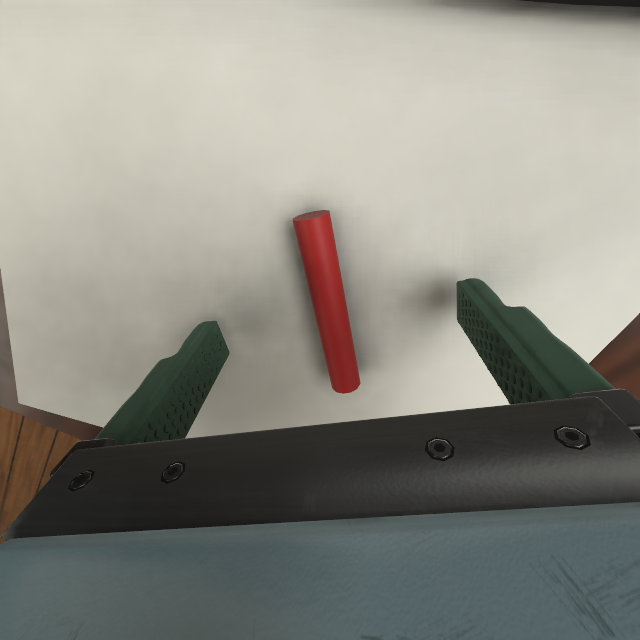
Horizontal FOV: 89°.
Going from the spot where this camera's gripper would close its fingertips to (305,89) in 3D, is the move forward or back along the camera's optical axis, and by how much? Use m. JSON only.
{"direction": "back", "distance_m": 0.034}

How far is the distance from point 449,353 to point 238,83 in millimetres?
153

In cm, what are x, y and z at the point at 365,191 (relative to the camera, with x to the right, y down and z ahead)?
(1.9, -5.4, 13.5)

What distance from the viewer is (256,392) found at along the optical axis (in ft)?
0.633

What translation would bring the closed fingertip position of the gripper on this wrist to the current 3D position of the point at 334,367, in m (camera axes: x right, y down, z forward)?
(0.001, 0.024, 0.009)

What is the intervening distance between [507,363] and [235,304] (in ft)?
0.400

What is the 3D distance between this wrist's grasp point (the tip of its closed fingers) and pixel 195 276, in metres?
0.071

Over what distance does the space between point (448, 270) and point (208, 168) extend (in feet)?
0.374

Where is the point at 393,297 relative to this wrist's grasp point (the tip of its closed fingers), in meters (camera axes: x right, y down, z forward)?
(0.029, -0.011, 0.005)

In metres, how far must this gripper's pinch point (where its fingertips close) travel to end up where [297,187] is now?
0.060

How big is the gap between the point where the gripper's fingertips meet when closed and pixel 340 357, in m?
0.019

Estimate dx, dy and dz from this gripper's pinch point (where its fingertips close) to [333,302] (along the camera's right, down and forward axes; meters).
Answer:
(0.000, -0.008, -0.009)

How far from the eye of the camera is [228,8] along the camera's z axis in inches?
4.30

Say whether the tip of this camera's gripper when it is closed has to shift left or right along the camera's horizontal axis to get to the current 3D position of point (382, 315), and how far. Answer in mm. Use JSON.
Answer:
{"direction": "right", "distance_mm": 25}

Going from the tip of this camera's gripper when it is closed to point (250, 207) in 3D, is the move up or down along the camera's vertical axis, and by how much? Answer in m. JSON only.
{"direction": "up", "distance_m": 0.049}

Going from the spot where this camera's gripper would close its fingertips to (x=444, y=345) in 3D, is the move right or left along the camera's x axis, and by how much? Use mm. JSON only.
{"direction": "right", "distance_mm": 59}

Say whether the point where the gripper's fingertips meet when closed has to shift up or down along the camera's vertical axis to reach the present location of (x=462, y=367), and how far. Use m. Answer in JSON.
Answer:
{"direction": "down", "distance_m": 0.026}

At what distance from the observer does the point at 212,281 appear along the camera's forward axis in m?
0.159

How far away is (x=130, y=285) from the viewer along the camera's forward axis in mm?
163

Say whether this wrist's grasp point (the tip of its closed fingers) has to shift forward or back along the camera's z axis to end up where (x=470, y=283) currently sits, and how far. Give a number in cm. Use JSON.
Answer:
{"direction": "back", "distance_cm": 2.0}
